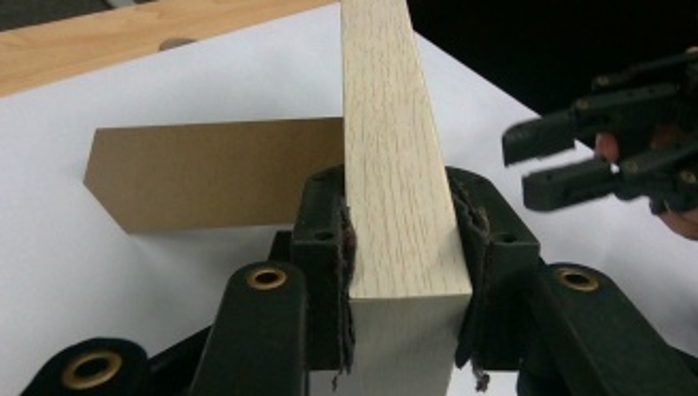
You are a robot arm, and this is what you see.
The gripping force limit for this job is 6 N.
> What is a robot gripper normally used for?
It is used to grasp and hold objects.
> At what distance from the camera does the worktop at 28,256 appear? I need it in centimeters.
24.5
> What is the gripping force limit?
The gripping force limit is 6 N.
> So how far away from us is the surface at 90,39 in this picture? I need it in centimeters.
40.4
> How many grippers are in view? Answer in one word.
Two
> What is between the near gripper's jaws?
A pale wood-grain block
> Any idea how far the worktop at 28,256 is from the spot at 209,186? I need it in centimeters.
10.0
